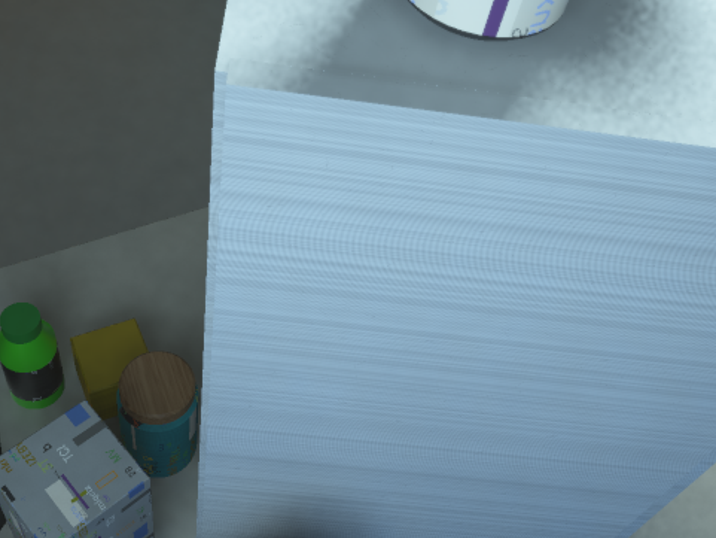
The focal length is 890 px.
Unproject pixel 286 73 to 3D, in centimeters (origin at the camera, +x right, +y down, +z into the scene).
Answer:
(-1.9, -5.2, 23.6)

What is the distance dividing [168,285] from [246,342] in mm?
527

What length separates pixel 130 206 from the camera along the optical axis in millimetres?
1849

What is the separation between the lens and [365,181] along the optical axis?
0.850 ft

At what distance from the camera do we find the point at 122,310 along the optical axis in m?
0.82

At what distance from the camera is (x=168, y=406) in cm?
64.8

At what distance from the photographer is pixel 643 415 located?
0.37 meters

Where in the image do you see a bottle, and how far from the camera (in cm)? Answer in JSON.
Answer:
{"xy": [29, 356], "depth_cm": 68.6}

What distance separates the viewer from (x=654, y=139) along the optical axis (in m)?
0.24

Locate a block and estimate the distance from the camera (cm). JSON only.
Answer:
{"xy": [106, 362], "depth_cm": 72.2}

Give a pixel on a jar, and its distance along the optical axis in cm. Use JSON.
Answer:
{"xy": [158, 412], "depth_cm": 64.4}

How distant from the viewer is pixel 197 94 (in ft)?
6.79

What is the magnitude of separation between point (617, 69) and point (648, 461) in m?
0.21

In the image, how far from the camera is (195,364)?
79.7 centimetres

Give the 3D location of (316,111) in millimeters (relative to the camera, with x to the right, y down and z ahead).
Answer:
(-11, -42, 237)
